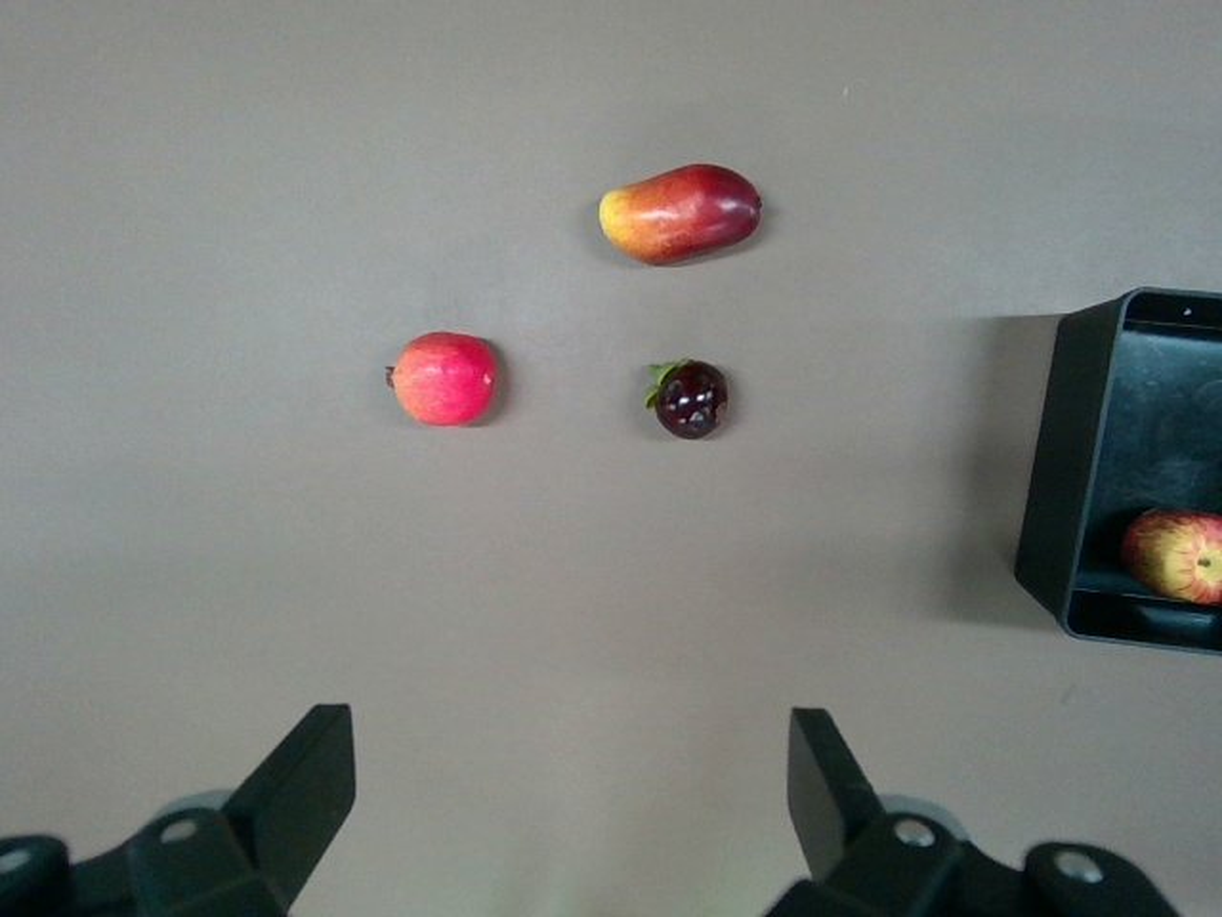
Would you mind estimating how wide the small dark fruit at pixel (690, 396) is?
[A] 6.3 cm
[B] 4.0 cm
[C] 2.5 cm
A
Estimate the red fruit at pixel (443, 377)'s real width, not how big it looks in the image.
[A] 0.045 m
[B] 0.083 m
B
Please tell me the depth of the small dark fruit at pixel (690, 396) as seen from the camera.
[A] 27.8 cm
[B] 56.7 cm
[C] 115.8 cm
B
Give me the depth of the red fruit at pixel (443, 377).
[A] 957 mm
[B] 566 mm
B
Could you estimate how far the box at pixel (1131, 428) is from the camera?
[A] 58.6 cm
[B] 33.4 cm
A
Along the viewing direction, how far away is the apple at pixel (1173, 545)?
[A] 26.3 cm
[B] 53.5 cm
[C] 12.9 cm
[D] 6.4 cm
B
